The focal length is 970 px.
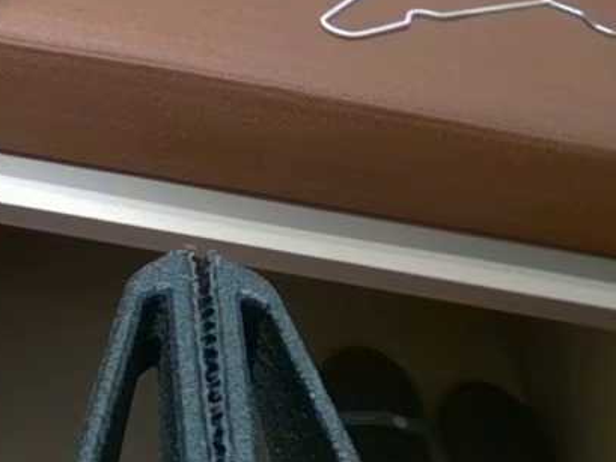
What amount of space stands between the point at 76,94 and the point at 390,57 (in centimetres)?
21.8

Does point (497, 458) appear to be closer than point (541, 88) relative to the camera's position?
No

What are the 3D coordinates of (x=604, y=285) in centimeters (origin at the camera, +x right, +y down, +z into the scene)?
(19.5, 3.9, 71.4)

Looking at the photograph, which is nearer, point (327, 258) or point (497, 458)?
point (327, 258)

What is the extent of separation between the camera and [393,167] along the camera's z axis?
684 millimetres

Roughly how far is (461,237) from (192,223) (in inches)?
7.48

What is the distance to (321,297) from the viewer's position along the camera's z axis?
1167mm

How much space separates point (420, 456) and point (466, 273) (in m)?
0.349

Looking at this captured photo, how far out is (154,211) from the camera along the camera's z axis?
65.3 cm

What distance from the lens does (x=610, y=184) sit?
27.66 inches

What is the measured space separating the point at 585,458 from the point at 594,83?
15.34 inches

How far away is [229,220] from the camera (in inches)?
26.21

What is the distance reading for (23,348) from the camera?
1003mm

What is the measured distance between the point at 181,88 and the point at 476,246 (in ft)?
0.760

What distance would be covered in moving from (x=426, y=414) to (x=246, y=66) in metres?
0.529

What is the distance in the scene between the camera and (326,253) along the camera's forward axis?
0.661 metres

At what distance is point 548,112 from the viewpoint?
0.695 metres

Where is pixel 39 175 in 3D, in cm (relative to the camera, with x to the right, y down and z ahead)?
(-18.5, -3.9, 65.6)

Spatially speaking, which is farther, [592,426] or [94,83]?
[592,426]

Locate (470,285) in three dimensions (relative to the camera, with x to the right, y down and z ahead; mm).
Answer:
(102, 38, 677)

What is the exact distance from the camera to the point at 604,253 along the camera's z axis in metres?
0.733
